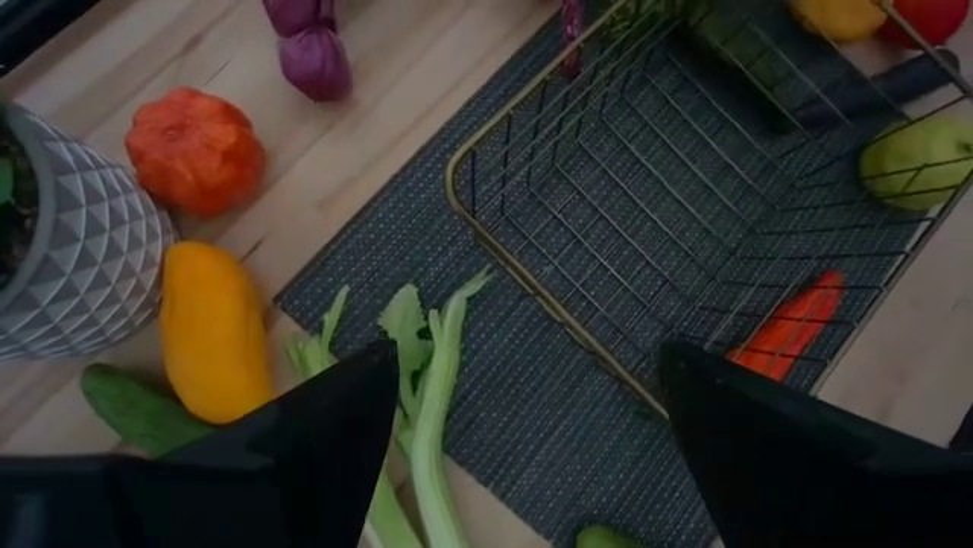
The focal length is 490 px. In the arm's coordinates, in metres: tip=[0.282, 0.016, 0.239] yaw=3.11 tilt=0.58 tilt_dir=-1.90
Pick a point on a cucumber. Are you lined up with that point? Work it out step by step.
Cucumber: pixel (143, 413)
Where the gripper would land: (442, 375)
Gap right in the picture ≈ -0.180 m
Gap up in the picture ≈ -0.023 m
Picture right, in the arm's axes = (cos(yaw), sin(yaw)) = (cos(3.11), sin(3.11)) = (-1.000, 0.032)
Picture up, in the arm's axes = (-sin(yaw), cos(yaw)) = (-0.032, -1.000)
Move = gap right · picture right + gap up · picture up = -0.180 · (-1.000, 0.032) + (-0.023) · (-0.032, -1.000) = (0.181, 0.017) m
Target = tip + move = (0.282, 0.016) + (0.181, 0.017) = (0.463, 0.033) m
Distance to move = √(0.181² + 0.017²) = 0.182 m
Lined up (within 0.02 m)? 0.182 ≥ 0.02, so no
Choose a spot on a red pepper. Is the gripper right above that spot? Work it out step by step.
Red pepper: pixel (768, 352)
Where the gripper would land: (442, 375)
Gap right in the picture ≈ 0.236 m
Gap up in the picture ≈ 0.016 m
Picture right, in the arm's axes = (cos(yaw), sin(yaw)) = (cos(3.11), sin(3.11)) = (-1.000, 0.032)
Picture up, in the arm's axes = (-sin(yaw), cos(yaw)) = (-0.032, -1.000)
Move = gap right · picture right + gap up · picture up = 0.236 · (-1.000, 0.032) + 0.016 · (-0.032, -1.000) = (-0.237, -0.008) m
Target = tip + move = (0.282, 0.016) + (-0.237, -0.008) = (0.045, 0.008) m
Distance to move = √((-0.237)² + (-0.008)²) = 0.237 m
Lined up (within 0.02 m)? 0.237 ≥ 0.02, so no
